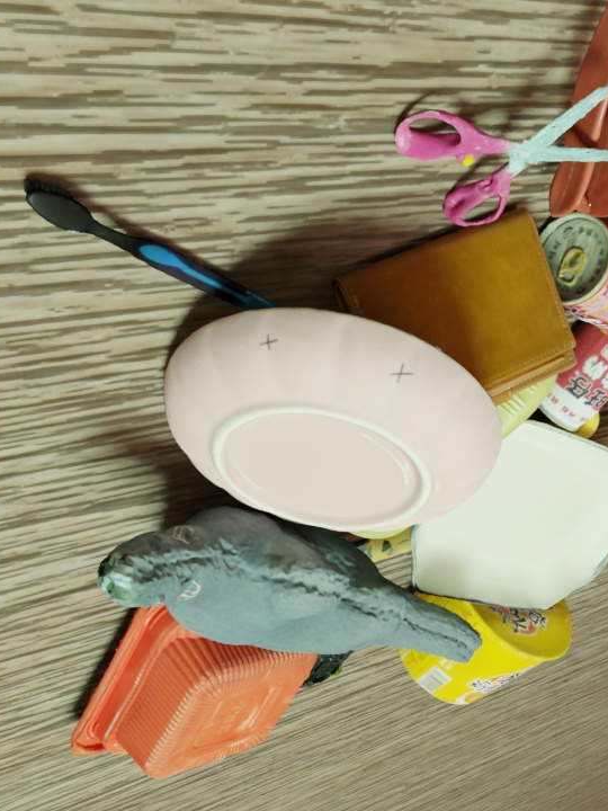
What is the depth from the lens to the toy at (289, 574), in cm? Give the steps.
Edges: (112, 549), (476, 651)
Actual size across the line of sight ≈ 24.7 cm
Apparent size = √((476 − 112)² + (651 − 549)²) = 378 px
Focal length ≈ 1030 px
Distance = focal length × actual size ÷ apparent size = 1030 × 24.7 ÷ 378 = 67.3 cm
